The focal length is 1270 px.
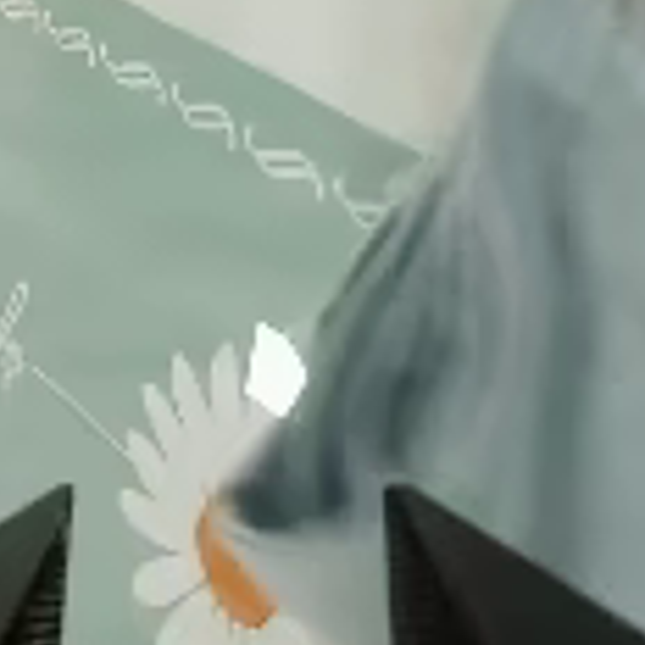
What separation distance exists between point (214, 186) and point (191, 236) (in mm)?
18

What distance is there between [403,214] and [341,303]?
3.2cm

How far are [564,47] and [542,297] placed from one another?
5.0 cm

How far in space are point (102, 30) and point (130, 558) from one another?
0.166 meters

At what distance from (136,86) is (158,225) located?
0.133 feet

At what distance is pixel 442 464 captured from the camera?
0.290 metres

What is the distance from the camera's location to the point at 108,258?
38.7 cm

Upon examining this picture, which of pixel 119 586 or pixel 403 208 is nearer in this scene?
pixel 403 208

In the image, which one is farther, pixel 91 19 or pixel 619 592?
pixel 91 19

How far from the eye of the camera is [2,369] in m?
0.457

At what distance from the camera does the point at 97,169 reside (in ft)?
1.258

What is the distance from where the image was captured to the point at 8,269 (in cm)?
44.0

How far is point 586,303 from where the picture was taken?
252 millimetres

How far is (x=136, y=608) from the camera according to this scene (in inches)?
16.05

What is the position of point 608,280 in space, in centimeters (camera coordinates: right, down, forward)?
(5.4, -0.8, 24.7)

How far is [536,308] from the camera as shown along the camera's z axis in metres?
0.262

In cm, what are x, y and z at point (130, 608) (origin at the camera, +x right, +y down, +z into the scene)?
(-6.2, 9.3, 41.2)

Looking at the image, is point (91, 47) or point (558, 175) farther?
point (91, 47)

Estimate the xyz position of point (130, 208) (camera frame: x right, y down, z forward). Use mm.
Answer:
(-57, -34, 372)

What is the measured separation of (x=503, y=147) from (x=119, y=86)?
5.76 inches

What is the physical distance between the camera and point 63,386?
1.384ft
